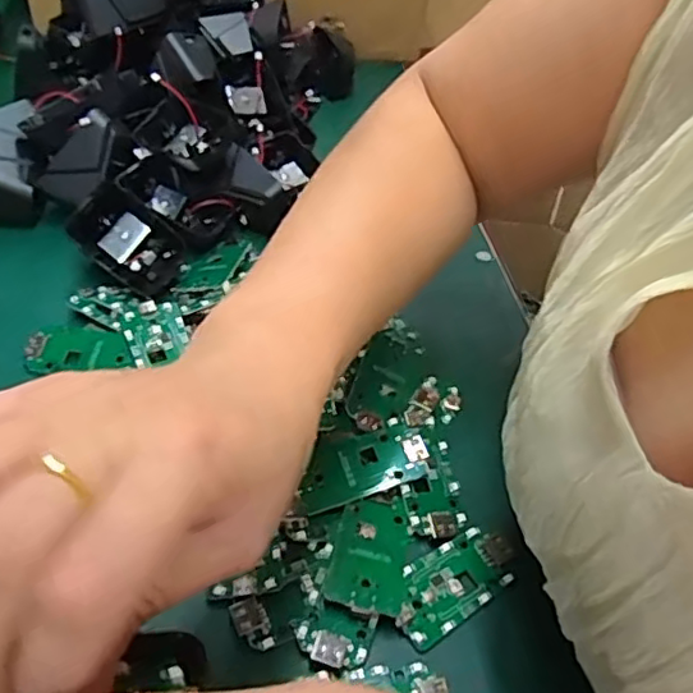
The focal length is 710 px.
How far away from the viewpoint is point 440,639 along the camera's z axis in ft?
0.96

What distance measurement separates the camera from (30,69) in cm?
52.6

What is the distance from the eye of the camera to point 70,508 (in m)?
0.15

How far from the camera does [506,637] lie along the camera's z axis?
29.7 centimetres

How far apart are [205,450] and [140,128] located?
14.60 inches

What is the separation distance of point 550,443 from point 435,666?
0.409 ft

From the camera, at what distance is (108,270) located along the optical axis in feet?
1.41

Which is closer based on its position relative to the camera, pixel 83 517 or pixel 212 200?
pixel 83 517

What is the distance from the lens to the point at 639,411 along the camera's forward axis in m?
0.21

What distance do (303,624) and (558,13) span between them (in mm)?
254

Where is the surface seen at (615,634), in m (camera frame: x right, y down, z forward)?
(0.075, 0.081, 0.199)

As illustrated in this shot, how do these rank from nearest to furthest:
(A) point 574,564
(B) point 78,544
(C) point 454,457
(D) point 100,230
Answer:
1. (B) point 78,544
2. (A) point 574,564
3. (C) point 454,457
4. (D) point 100,230

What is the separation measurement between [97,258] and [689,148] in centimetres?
34.0

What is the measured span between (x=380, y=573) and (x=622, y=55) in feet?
0.72

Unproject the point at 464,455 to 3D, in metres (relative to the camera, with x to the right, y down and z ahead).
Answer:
(0.059, 0.055, 0.356)

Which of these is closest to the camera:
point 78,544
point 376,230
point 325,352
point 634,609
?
point 78,544

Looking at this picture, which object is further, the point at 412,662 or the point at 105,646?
the point at 412,662

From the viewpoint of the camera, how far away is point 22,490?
14.7cm

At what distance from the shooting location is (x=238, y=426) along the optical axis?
0.18 metres

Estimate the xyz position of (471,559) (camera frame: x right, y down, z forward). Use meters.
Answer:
(0.055, 0.095, 0.317)

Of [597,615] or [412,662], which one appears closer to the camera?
[597,615]

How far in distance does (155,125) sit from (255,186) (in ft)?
0.27

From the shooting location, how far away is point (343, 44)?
25.41 inches
